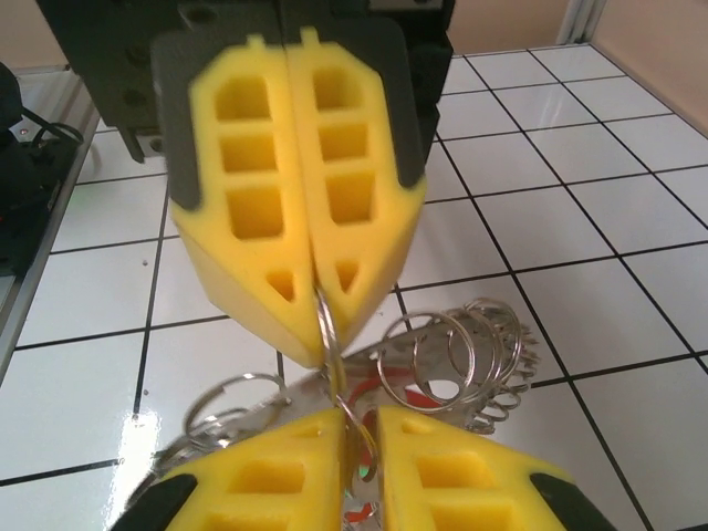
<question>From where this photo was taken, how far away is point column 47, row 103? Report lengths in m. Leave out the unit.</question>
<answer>0.56</answer>
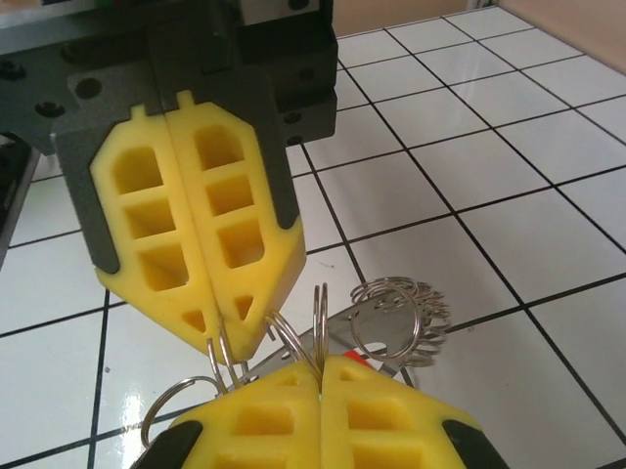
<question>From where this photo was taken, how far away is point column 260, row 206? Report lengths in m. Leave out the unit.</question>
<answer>0.09</answer>
